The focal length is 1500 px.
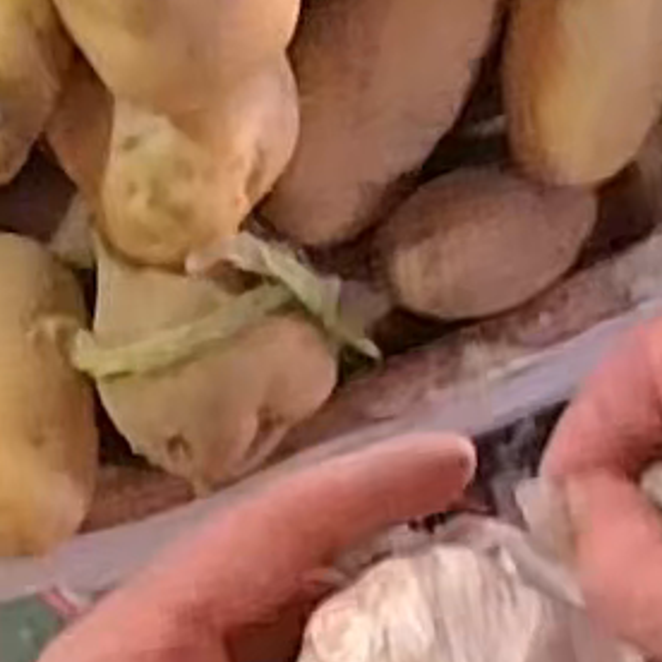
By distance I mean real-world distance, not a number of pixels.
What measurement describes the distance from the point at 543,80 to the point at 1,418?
0.209 metres

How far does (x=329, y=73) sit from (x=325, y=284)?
68 millimetres

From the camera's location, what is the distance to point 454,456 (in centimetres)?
30.9

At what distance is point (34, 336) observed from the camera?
0.473 meters

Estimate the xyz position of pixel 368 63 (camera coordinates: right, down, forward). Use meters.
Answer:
(0.012, -0.087, 0.488)

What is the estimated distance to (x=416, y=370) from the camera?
0.529 metres

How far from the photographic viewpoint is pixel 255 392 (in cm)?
47.4

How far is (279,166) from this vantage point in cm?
46.4

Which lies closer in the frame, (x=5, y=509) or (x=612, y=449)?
(x=612, y=449)

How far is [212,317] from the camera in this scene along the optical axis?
1.517 ft

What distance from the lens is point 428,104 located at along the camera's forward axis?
0.506m

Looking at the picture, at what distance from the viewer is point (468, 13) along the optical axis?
504 mm

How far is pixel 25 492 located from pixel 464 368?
161 mm

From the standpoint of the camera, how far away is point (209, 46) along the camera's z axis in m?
0.414

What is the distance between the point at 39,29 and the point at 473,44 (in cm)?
15.7

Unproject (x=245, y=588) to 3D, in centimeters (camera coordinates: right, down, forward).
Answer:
(-1.6, 4.8, 28.4)

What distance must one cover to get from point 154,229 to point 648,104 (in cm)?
18.2

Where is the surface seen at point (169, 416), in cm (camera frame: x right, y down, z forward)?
(-5.1, 2.7, 47.6)

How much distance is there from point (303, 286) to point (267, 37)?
0.084 m
